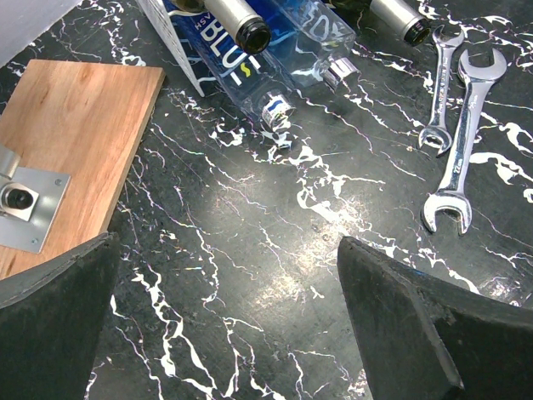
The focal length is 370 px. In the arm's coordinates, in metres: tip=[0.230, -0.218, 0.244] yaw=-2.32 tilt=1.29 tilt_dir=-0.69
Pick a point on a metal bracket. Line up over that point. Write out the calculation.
Metal bracket: pixel (8, 231)
Where the gripper would land: (275, 309)
Error right in the image ≈ -0.312 m
Error up in the image ≈ 0.093 m
Image right, in the arm's axes = (cos(yaw), sin(yaw)) = (cos(-2.32), sin(-2.32)) = (-0.681, -0.732)
Image up, in the arm's axes = (-sin(yaw), cos(yaw)) = (0.732, -0.681)
Move = error right × image right + error up × image up = -0.312 × (-0.681, -0.732) + 0.093 × (0.732, -0.681) = (0.281, 0.165) m
Target = tip + move = (0.230, -0.218) + (0.281, 0.165) = (0.511, -0.053) m
Distance to move = √(0.281² + 0.165²) = 0.326 m
Already lined up (within 0.02 m)? 0.326 ≥ 0.02, so no
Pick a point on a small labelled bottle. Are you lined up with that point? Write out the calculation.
Small labelled bottle: pixel (243, 23)
Where the gripper would land: (275, 309)
Error right in the image ≈ -0.003 m
Error up in the image ≈ 0.202 m
Image right, in the arm's axes = (cos(yaw), sin(yaw)) = (cos(-2.32), sin(-2.32)) = (-0.681, -0.732)
Image up, in the arm's axes = (-sin(yaw), cos(yaw)) = (0.732, -0.681)
Move = error right × image right + error up × image up = -0.003 × (-0.681, -0.732) + 0.202 × (0.732, -0.681) = (0.150, -0.135) m
Target = tip + move = (0.230, -0.218) + (0.150, -0.135) = (0.380, -0.353) m
Distance to move = √(0.150² + (-0.135)²) = 0.202 m
Lined up (within 0.02 m)? 0.202 ≥ 0.02, so no
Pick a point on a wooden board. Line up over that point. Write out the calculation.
Wooden board: pixel (73, 121)
Where the gripper would land: (275, 309)
Error right in the image ≈ -0.252 m
Error up in the image ≈ 0.241 m
Image right, in the arm's axes = (cos(yaw), sin(yaw)) = (cos(-2.32), sin(-2.32)) = (-0.681, -0.732)
Image up, in the arm's axes = (-sin(yaw), cos(yaw)) = (0.732, -0.681)
Move = error right × image right + error up × image up = -0.252 × (-0.681, -0.732) + 0.241 × (0.732, -0.681) = (0.348, 0.020) m
Target = tip + move = (0.230, -0.218) + (0.348, 0.020) = (0.578, -0.198) m
Distance to move = √(0.348² + 0.020²) = 0.349 m
Already lined up (within 0.02 m)? 0.349 ≥ 0.02, so no
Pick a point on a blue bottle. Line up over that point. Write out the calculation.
Blue bottle: pixel (248, 74)
Where the gripper would land: (275, 309)
Error right in the image ≈ -0.011 m
Error up in the image ≈ 0.223 m
Image right, in the arm's axes = (cos(yaw), sin(yaw)) = (cos(-2.32), sin(-2.32)) = (-0.681, -0.732)
Image up, in the arm's axes = (-sin(yaw), cos(yaw)) = (0.732, -0.681)
Move = error right × image right + error up × image up = -0.011 × (-0.681, -0.732) + 0.223 × (0.732, -0.681) = (0.171, -0.144) m
Target = tip + move = (0.230, -0.218) + (0.171, -0.144) = (0.401, -0.362) m
Distance to move = √(0.171² + (-0.144)²) = 0.224 m
Already lined up (within 0.02 m)? 0.224 ≥ 0.02, so no
